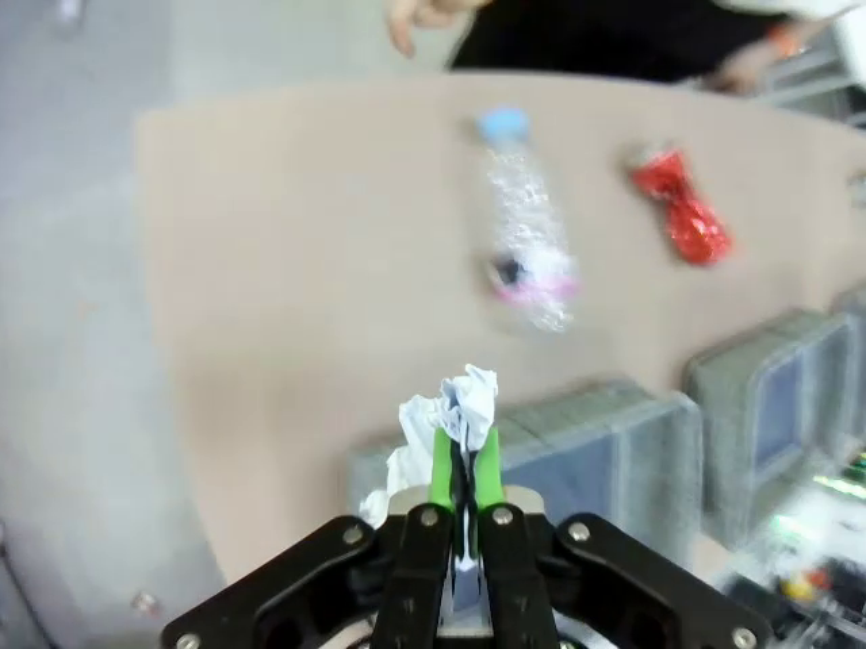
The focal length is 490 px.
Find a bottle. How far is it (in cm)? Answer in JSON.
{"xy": [533, 269], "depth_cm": 33.5}
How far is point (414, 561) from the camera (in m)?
0.094
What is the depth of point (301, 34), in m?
1.107
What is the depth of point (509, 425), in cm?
35.8
